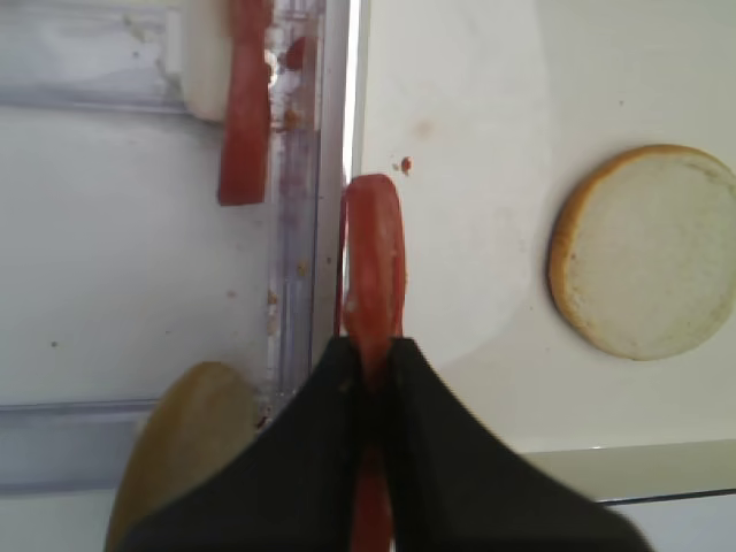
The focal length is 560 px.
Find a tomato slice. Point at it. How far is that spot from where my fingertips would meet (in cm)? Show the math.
Where the fingertips would meet: pixel (374, 379), depth ≈ 12.1 cm
Tomato slice: pixel (244, 169), depth ≈ 15.1 cm
Ahead = object depth − fingertip depth = 15.1 − 12.1 = 3.0 cm
Right of the fingertips ≈ -3.5 cm
Down from the fingertips ≈ -4.9 cm
Straight-line distance = √(ahead² + right² + down²) = √(3.0² + (-3.5)² + (-4.9)²) = 6.7 cm
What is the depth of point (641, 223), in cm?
22.1
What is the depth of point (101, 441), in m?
0.212
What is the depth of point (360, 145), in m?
0.209
